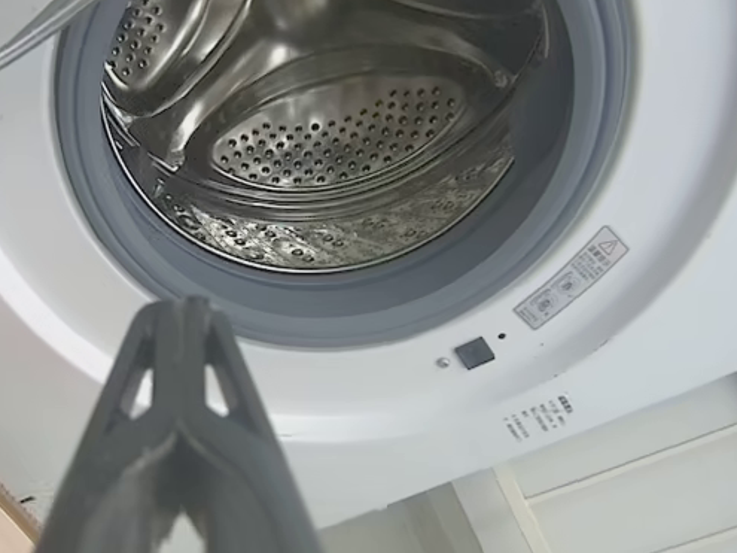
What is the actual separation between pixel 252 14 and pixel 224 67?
6.7cm

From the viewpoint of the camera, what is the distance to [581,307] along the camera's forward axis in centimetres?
54.9

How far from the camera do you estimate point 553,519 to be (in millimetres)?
1958

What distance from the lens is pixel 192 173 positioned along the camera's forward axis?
2.871 feet

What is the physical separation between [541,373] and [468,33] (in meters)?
0.401

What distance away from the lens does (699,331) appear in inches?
21.47

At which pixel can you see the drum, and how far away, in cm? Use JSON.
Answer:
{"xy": [332, 91], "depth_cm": 82.9}

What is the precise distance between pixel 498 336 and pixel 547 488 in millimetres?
1525

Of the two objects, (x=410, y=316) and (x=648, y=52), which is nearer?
(x=648, y=52)

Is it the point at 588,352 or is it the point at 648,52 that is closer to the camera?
the point at 648,52

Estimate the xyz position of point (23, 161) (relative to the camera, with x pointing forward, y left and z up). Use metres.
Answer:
(0.443, 0.223, 0.076)

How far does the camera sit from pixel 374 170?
2.825 ft

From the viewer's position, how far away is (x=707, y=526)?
185.2 cm

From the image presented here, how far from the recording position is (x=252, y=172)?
0.868m

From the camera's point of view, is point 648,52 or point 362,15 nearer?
point 648,52

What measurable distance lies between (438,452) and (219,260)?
22.5 cm

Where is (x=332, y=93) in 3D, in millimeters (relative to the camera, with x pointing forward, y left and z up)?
(830, 42, 204)

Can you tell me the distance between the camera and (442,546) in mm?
1884
